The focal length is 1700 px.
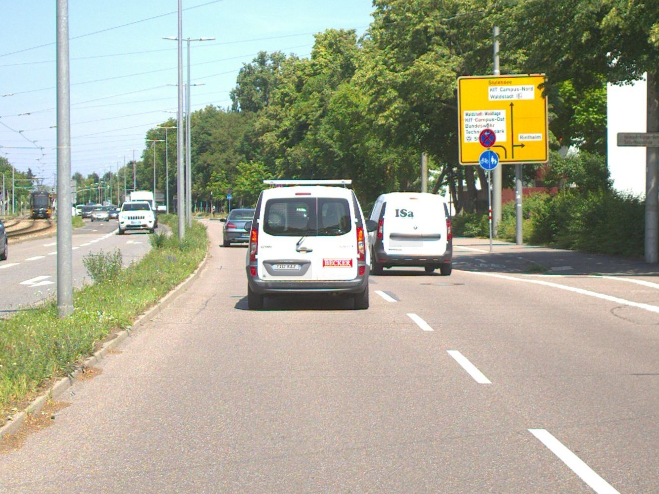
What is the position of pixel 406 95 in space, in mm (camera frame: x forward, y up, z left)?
(69572, 6162, -3161)

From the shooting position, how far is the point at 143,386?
13904 millimetres

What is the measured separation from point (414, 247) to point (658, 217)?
35.9 ft

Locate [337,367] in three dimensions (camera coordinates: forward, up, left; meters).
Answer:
(15.63, -1.10, -0.08)

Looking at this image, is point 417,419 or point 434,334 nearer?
point 417,419

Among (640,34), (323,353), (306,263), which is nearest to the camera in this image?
(323,353)

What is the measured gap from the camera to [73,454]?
10235mm

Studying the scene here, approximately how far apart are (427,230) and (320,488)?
26392 millimetres

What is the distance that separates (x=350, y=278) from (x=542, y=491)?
1432 centimetres

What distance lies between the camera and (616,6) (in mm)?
37121

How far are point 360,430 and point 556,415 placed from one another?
1.76 metres

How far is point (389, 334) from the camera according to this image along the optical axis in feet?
64.0

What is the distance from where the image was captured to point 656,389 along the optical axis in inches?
555

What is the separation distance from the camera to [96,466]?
989cm

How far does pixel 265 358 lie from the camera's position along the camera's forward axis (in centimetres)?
1635

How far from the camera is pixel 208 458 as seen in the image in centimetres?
1015

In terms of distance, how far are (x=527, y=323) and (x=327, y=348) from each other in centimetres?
453

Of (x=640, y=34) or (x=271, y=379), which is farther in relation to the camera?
(x=640, y=34)

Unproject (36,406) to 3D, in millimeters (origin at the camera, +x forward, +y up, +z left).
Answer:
(11709, -1096, 2025)

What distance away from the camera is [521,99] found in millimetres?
57343

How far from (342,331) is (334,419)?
7979 millimetres

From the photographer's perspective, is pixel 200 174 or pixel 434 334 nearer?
pixel 434 334

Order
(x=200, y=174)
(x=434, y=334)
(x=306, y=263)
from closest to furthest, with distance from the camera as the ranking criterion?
(x=434, y=334)
(x=306, y=263)
(x=200, y=174)
